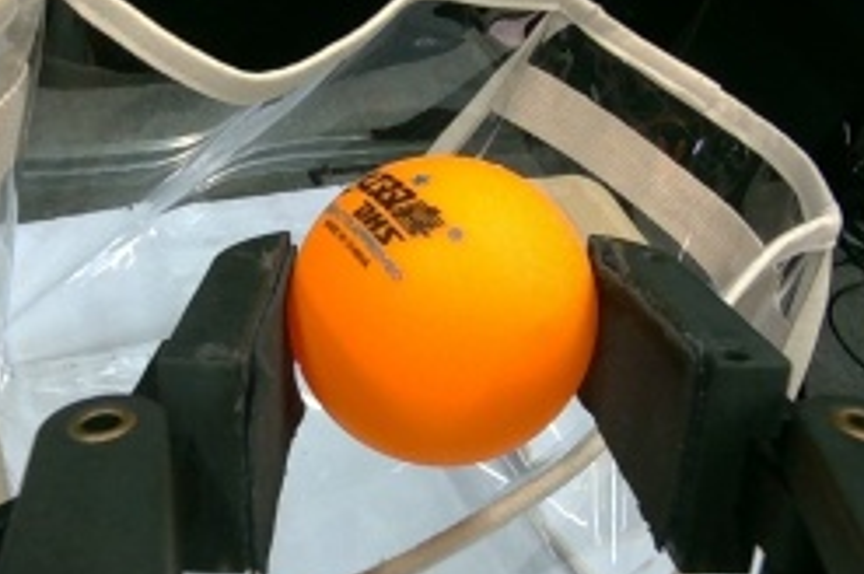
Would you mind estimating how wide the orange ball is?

32 mm.

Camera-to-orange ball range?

69 mm.

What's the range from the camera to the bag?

261 mm.

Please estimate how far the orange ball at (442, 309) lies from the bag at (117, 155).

217 mm.

